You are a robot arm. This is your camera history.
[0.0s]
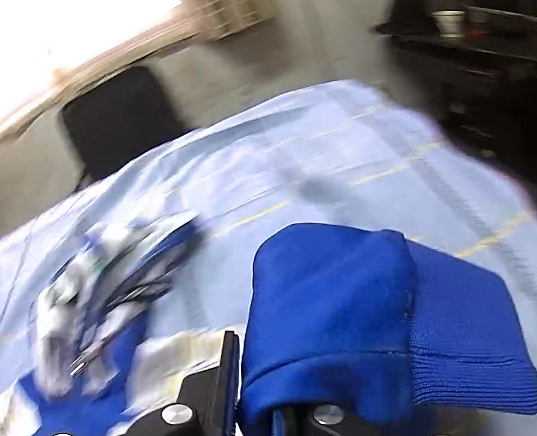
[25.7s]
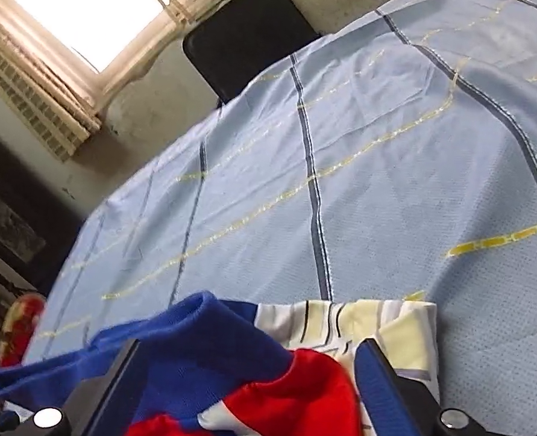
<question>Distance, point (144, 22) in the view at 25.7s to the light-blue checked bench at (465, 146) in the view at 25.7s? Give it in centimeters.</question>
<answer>139.7 cm.</answer>
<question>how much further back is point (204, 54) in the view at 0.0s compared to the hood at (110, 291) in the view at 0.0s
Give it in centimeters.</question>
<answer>96.1 cm.</answer>
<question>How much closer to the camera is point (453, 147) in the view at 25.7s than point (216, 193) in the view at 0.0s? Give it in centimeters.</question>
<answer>26.4 cm.</answer>
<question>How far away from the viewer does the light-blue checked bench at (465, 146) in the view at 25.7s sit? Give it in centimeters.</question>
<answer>23.0 cm.</answer>
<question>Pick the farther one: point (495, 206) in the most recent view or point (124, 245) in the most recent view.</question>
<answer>Point (124, 245) in the most recent view.</answer>
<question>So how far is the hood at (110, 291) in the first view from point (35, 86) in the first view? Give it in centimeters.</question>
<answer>131.5 cm.</answer>
